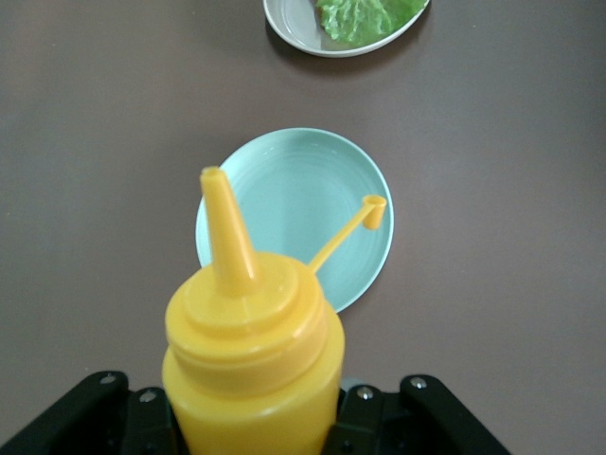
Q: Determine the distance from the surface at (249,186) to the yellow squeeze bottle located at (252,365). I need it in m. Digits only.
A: 0.323
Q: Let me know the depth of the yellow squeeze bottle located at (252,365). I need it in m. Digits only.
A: 0.086
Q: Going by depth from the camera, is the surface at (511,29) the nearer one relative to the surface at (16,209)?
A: yes
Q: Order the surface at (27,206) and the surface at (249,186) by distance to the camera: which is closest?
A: surface at (249,186)
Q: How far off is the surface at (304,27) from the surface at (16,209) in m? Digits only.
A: 0.429
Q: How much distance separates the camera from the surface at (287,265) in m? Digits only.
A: 0.101
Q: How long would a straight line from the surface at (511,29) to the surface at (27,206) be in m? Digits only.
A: 0.607
